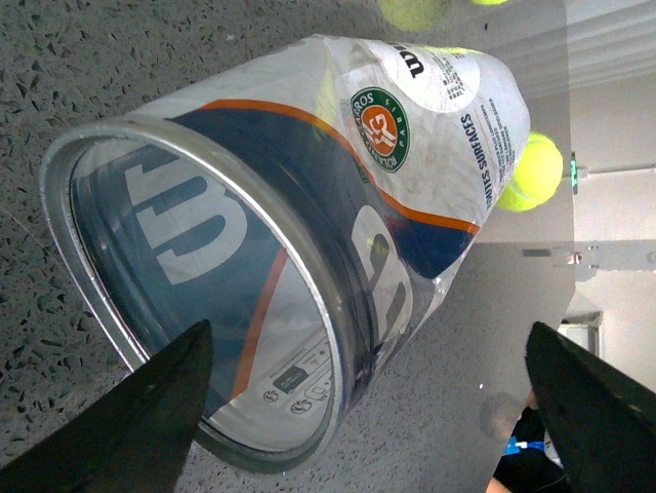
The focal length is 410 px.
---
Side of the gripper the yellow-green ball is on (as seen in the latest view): right
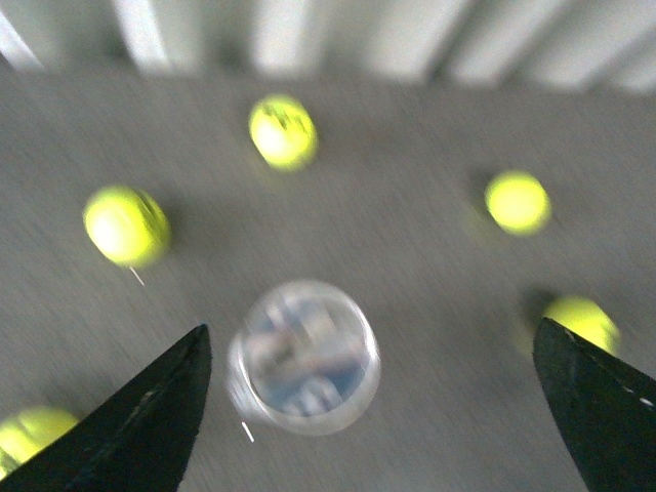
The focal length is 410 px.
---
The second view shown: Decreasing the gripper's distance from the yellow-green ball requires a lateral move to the right.
